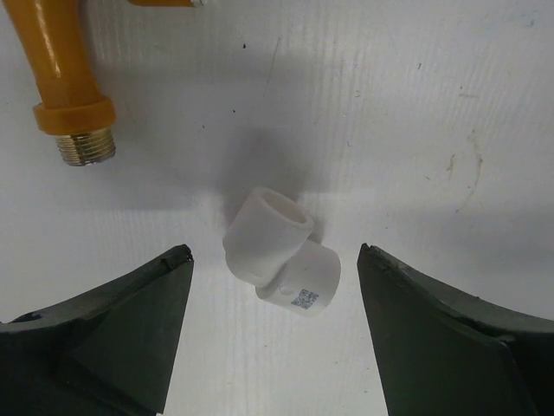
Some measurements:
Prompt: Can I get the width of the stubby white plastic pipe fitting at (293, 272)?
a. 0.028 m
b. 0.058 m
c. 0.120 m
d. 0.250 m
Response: b. 0.058 m

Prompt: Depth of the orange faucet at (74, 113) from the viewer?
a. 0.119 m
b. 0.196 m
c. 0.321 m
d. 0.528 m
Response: a. 0.119 m

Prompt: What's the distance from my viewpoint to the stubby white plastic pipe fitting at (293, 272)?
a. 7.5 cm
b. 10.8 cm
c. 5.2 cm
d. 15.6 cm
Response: d. 15.6 cm

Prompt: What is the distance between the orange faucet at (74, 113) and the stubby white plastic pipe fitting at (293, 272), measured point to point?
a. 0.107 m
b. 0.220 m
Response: a. 0.107 m

